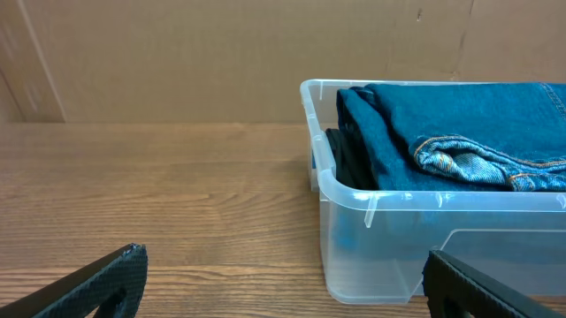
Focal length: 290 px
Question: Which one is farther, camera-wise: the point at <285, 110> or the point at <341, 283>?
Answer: The point at <285, 110>

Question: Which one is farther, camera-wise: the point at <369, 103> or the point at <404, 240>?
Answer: The point at <369, 103>

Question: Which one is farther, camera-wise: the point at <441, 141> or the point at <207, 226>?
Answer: The point at <207, 226>

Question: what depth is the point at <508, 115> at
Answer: 0.336 m

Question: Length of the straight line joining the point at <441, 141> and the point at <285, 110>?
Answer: 0.411 m

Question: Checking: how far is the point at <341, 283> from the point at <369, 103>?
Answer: 0.199 m

